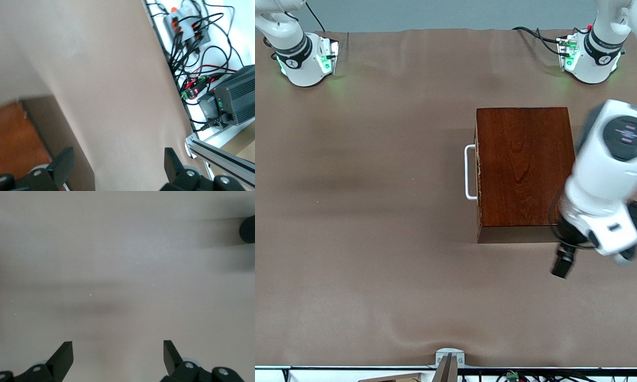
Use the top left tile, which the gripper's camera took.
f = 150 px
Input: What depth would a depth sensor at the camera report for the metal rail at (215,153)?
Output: Depth: 42.4 cm.
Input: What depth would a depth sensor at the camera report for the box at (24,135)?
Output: Depth: 21.8 cm.
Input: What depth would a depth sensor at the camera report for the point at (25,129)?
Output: Depth: 21.9 cm.
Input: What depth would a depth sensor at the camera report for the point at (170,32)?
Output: Depth: 49.6 cm.
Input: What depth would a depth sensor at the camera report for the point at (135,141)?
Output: Depth: 48.1 cm.
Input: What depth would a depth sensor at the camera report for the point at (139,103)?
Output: Depth: 48.1 cm.
